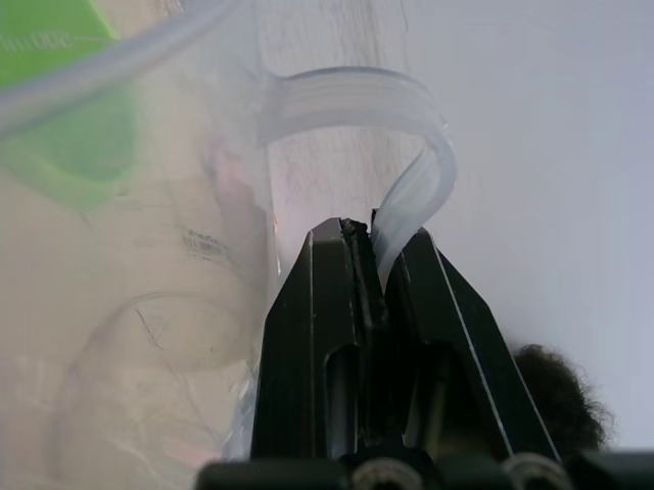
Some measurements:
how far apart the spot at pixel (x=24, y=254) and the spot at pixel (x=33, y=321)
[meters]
0.038 meters.
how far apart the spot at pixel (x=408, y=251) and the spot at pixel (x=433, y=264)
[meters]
0.005 meters.
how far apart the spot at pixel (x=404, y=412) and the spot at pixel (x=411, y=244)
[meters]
0.028 meters.
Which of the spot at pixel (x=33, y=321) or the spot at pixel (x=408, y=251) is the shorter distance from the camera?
The spot at pixel (x=408, y=251).
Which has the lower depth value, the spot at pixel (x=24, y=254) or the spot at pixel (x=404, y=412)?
The spot at pixel (x=404, y=412).
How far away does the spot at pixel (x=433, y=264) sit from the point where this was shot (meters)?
0.068 meters.
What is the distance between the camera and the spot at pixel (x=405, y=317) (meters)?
0.063 meters.
